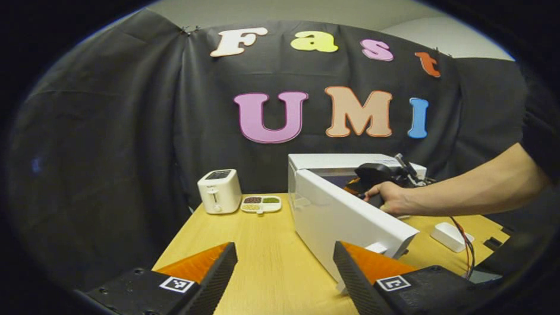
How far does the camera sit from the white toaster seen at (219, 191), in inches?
Approx. 25.3 in
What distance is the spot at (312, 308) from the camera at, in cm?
Approx. 24.6 cm
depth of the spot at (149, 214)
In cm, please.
Approx. 63.7 cm
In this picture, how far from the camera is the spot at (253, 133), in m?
Approx. 0.837 m
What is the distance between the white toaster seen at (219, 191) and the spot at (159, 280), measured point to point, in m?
Approx. 0.601 m
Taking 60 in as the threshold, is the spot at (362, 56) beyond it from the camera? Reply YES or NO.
NO
